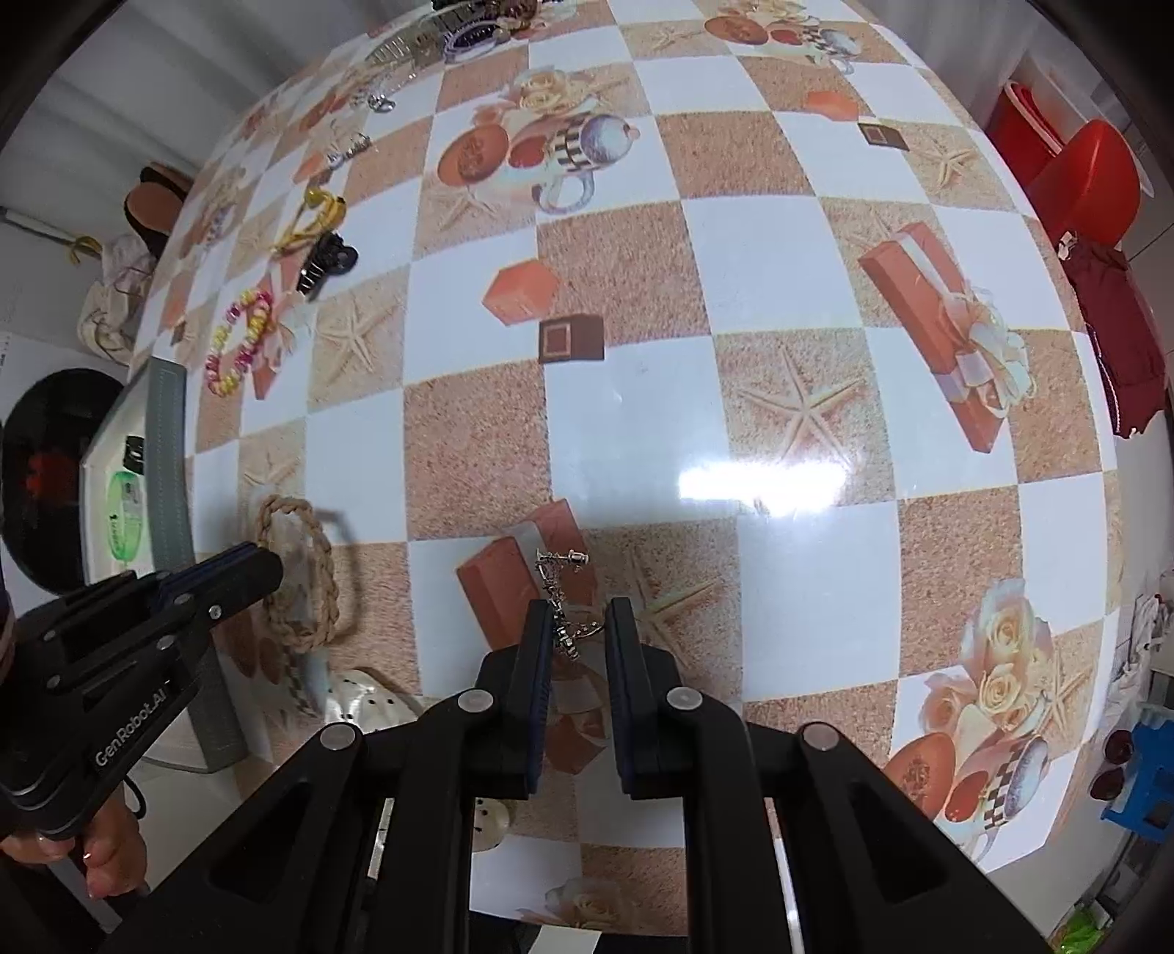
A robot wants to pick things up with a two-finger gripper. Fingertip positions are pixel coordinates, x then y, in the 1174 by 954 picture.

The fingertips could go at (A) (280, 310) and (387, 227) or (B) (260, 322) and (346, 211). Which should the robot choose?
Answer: A

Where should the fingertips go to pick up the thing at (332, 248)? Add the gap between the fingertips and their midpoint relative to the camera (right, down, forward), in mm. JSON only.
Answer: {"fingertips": [[283, 328], [379, 212]], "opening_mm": 83, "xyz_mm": [-134, -126, 195]}

